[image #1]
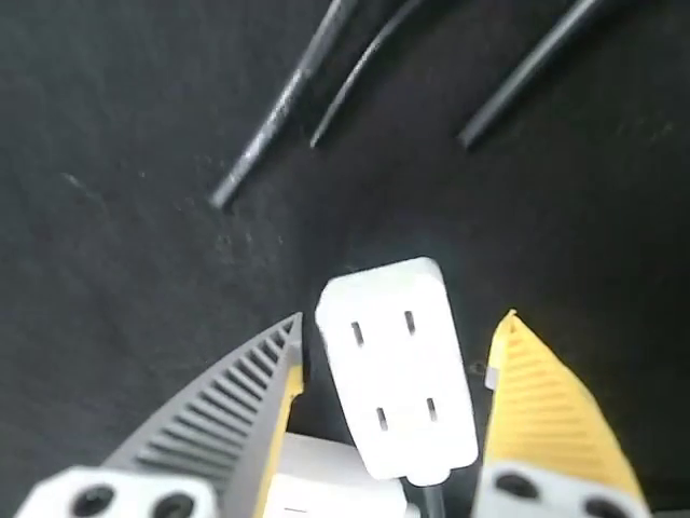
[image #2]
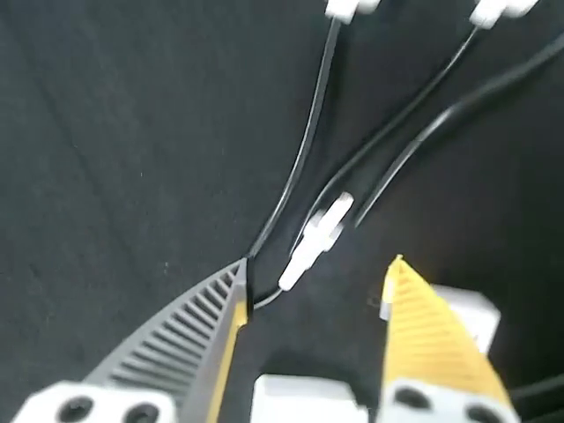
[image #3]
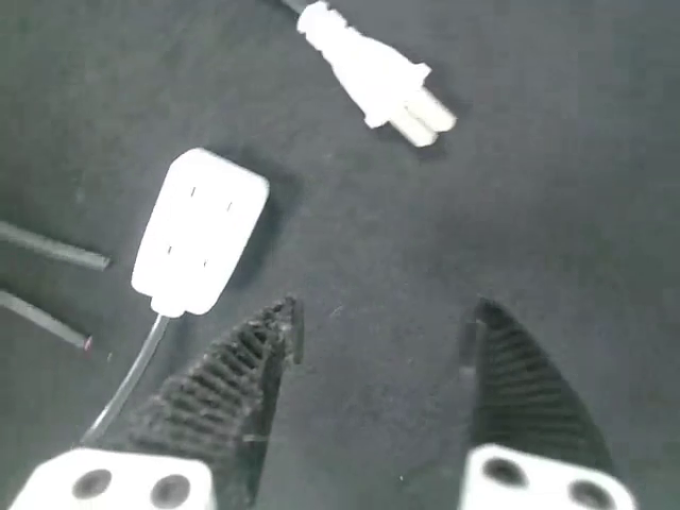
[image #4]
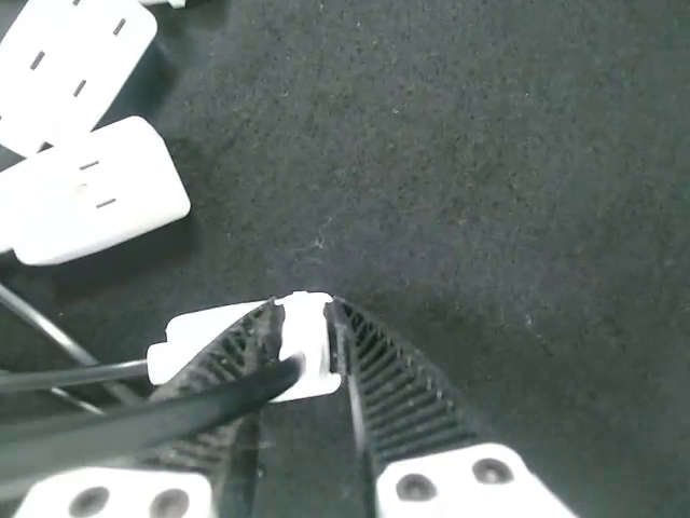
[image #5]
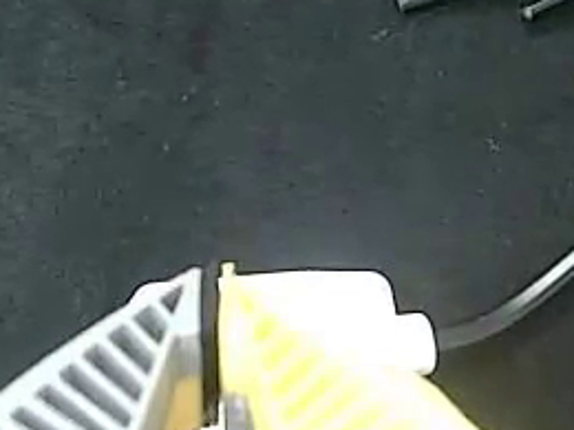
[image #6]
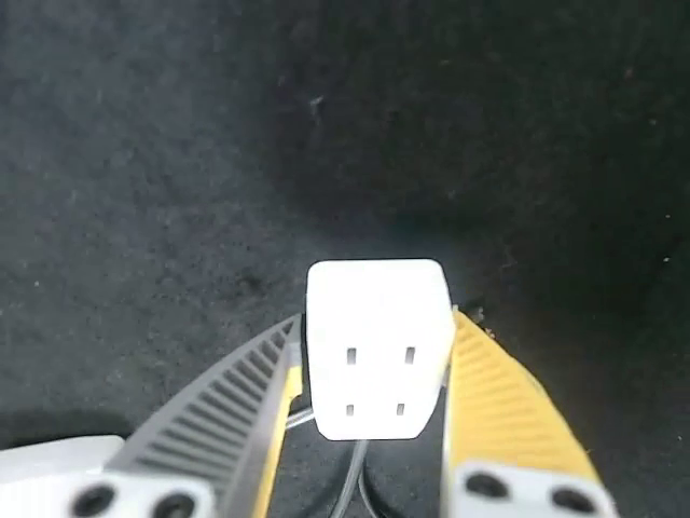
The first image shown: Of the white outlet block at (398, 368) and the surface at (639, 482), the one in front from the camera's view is the white outlet block at (398, 368).
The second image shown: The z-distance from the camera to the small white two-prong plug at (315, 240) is 18.3 centimeters.
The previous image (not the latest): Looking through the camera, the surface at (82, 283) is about 19.2 centimeters away.
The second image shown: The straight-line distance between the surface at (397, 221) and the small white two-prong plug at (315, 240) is 3.7 centimeters.
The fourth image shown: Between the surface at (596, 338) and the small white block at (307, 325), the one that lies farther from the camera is the surface at (596, 338).
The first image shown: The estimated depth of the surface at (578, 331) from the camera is 12.3 centimeters.
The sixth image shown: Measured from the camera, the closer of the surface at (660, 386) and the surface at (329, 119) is the surface at (329, 119).
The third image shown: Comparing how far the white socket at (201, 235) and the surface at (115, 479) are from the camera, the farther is the white socket at (201, 235).
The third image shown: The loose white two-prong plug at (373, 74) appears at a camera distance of 14.2 centimeters.
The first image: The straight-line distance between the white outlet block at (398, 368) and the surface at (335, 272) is 2.9 centimeters.
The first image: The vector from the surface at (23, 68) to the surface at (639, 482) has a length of 18.8 centimeters.
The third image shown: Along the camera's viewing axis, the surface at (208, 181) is 15.2 centimeters out.
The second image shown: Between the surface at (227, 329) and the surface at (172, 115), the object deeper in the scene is the surface at (172, 115).
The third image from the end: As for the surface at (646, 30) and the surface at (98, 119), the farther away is the surface at (646, 30).
